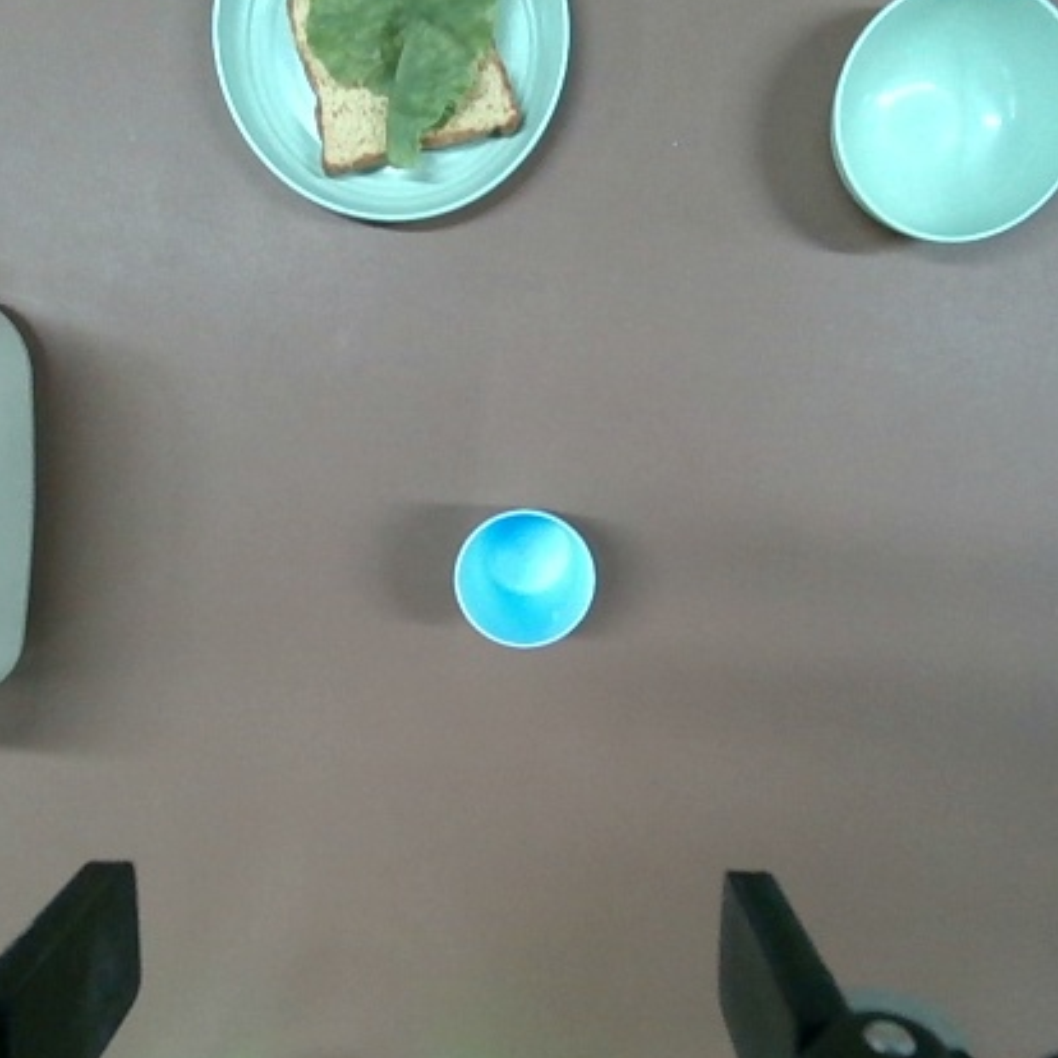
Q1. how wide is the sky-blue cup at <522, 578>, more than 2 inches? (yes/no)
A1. Yes.

